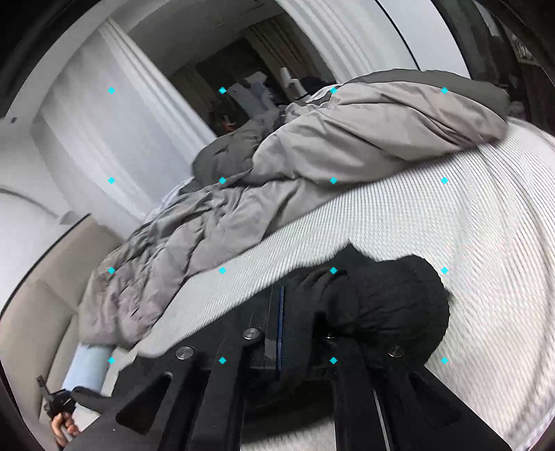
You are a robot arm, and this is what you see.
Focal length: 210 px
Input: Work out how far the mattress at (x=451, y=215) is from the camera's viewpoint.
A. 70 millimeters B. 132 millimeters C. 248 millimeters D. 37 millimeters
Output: C
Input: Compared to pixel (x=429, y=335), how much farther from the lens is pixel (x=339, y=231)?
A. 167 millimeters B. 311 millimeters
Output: B
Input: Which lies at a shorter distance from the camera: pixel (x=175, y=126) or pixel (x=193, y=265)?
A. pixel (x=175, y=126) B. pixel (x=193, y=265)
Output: B
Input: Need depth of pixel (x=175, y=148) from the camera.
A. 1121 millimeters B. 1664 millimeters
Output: B
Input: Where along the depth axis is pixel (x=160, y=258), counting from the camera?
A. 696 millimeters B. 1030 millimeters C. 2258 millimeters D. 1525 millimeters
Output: A
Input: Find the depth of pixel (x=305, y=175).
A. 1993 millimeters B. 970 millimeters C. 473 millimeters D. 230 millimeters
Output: C
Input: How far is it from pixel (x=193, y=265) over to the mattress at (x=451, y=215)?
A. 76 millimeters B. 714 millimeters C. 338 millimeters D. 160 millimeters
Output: B
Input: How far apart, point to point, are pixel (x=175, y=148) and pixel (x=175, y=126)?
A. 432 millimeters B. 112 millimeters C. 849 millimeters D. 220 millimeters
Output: D
